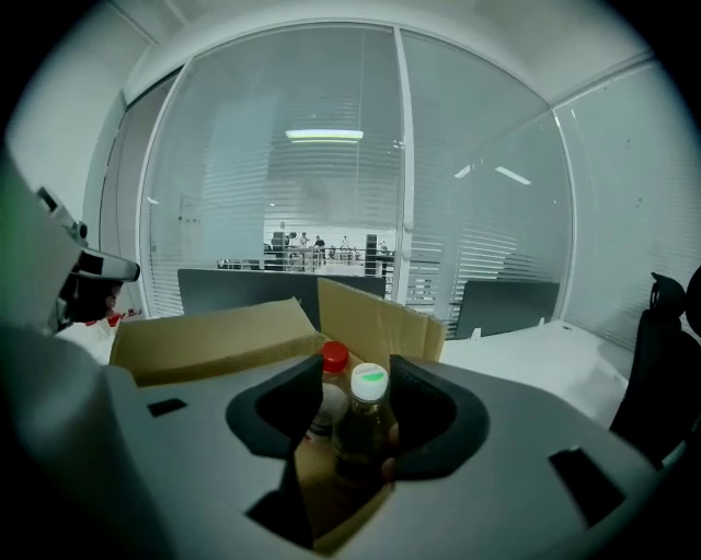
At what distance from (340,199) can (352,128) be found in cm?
27.9

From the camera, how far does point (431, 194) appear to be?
510 mm

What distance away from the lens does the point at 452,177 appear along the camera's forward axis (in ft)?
1.64

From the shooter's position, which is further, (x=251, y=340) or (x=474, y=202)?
(x=474, y=202)

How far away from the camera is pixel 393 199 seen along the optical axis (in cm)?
53.5

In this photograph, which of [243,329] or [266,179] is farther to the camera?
[266,179]

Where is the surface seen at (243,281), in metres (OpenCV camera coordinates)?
(-0.372, 0.015, 0.515)

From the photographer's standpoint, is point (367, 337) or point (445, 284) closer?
point (367, 337)

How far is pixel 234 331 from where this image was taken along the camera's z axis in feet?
0.66

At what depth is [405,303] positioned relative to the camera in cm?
57.2

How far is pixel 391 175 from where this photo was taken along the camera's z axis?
1.691ft

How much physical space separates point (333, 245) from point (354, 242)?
0.07 m

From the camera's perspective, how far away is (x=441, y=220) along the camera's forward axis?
52.7 cm

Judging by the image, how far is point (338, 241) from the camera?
1.856ft

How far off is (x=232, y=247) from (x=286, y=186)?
1.030 feet

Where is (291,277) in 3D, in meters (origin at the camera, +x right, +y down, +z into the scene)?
(-0.193, 0.000, 0.522)

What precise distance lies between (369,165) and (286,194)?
30.9 cm
